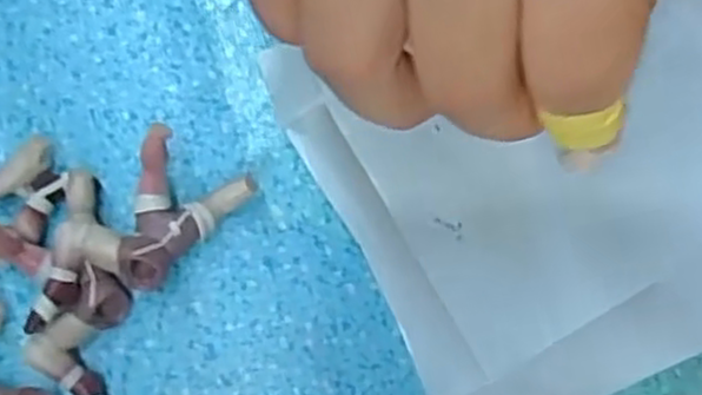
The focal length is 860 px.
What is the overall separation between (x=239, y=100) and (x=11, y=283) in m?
0.072

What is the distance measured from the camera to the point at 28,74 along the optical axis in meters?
0.225

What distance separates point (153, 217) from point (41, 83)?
2.04 inches

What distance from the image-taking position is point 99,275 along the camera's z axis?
0.201 meters

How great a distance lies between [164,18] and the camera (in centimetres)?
22.8

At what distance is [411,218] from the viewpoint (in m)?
0.213

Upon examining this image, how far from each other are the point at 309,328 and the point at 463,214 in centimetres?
4.8

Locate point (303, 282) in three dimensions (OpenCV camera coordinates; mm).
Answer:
(-12, 21, 210)

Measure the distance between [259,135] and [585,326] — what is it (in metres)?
0.094

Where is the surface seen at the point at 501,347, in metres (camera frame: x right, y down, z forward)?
(0.036, 0.036, 0.205)

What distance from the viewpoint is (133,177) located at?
217mm

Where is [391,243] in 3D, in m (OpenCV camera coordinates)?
(0.010, 0.012, 0.211)

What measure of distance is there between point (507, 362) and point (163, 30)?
0.122 metres

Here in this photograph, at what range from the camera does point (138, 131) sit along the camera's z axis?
0.220 meters

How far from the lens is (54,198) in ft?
0.692

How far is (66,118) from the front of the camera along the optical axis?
0.727 feet

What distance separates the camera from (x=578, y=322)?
207 mm

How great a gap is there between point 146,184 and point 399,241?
0.062 m
